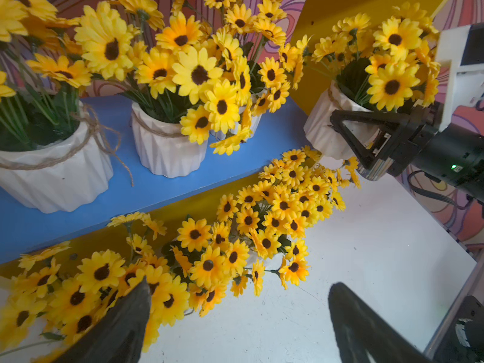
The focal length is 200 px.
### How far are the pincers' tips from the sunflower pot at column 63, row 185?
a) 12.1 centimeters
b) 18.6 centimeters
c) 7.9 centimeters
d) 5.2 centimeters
b

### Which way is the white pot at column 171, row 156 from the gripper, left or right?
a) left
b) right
a

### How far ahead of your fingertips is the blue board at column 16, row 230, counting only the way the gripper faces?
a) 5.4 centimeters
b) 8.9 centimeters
b

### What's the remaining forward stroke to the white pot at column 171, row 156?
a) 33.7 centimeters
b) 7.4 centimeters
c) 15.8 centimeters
c

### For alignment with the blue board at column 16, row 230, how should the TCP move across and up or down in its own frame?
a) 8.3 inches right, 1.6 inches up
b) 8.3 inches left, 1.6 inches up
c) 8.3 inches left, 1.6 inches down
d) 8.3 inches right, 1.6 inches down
c

